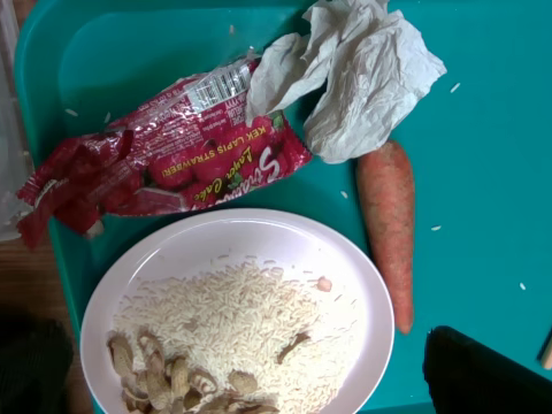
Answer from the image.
Question: Which way should you move, and how far in each direction, so you point directly at the white tissue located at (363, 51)? No need to be exact.
Answer: You'd go 44 mm to the right and 64 mm up.

Question: What left-right shift would put the TCP in line with the red wrapper? No need to be exact.
Answer: Should be 34 mm to the left.

Question: Would the gripper still be short of the red wrapper after advancing 70 mm in the direction it points?
Answer: yes

Question: Lining up with the carrot — what's the left/right and up/down move for the gripper? No need to be exact.
Answer: Roughly 69 mm to the right and 8 mm up.

Question: Robot, how far forward along the gripper's axis is the carrot from your fingertips? No need to be exact.
Answer: 109 mm in the pointing direction.

Question: Along the line the hand is pointing, how far ahead of the fingertips does the white tissue lie? No need to be exact.
Answer: Estimated 80 mm.

